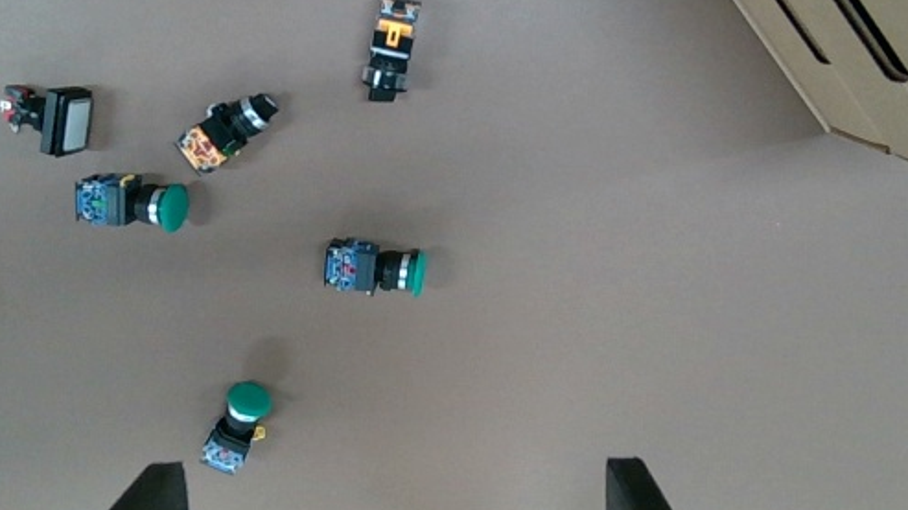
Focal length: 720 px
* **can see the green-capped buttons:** yes
